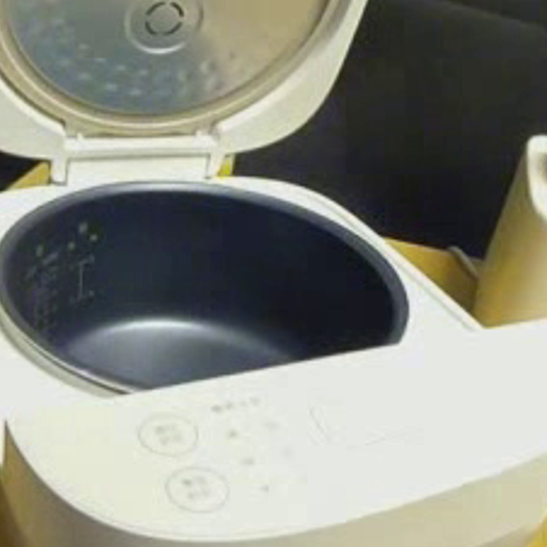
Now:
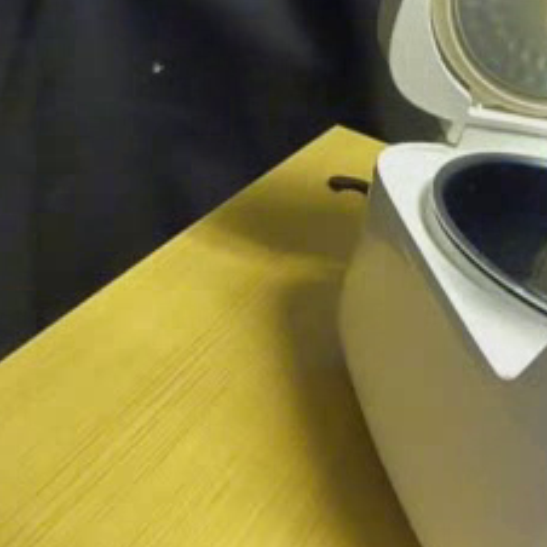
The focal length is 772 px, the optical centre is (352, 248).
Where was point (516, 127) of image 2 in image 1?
[131, 151]
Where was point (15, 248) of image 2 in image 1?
out of view
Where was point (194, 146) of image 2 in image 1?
out of view
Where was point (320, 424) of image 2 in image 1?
out of view
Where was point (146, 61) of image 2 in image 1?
out of view
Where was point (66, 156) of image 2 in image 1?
out of view
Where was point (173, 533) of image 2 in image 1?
out of view
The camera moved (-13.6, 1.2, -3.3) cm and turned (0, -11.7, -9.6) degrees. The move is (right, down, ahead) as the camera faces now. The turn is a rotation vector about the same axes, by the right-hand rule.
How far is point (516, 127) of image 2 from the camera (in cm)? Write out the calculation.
In image 1: (131, 151)
Lens distortion: too large to triangulate
Depth by eye ≈ 49.2 cm
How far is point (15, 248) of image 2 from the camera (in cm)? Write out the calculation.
In image 1: out of view, so can't triangulate
Depth by eye ≈ 93.0 cm
